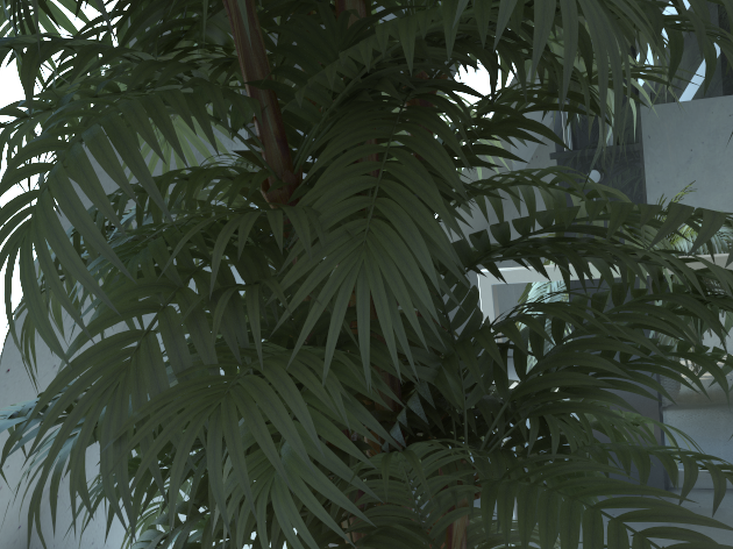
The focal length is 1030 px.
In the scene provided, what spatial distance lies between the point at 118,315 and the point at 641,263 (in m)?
0.58

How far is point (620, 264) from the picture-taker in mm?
1051

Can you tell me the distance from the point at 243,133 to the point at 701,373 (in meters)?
1.54

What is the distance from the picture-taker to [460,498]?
98cm

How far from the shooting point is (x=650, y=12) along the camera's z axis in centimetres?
86

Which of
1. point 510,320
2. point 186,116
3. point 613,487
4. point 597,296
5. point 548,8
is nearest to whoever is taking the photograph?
point 548,8

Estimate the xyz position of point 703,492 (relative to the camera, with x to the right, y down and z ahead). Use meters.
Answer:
(0.71, 0.46, 2.12)

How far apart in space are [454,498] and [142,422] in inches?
14.1

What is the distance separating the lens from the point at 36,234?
0.76 meters

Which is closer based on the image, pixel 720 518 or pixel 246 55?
pixel 246 55

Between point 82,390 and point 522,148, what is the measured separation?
158 centimetres

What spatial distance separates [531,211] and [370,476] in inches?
14.8

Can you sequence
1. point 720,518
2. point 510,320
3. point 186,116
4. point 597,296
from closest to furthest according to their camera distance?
point 186,116 < point 510,320 < point 597,296 < point 720,518

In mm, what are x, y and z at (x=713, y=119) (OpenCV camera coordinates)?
(680, -304, 2011)

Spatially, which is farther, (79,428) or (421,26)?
(79,428)

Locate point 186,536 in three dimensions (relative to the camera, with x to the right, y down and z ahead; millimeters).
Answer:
(-167, 244, 954)

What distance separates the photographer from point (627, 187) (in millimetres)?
2102

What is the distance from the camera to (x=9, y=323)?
0.78 m

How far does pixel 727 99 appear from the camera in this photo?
78.6 inches

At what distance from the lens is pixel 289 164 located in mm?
986

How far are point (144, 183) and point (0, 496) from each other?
7.07 ft

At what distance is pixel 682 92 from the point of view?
2031 millimetres

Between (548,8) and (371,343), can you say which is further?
(371,343)
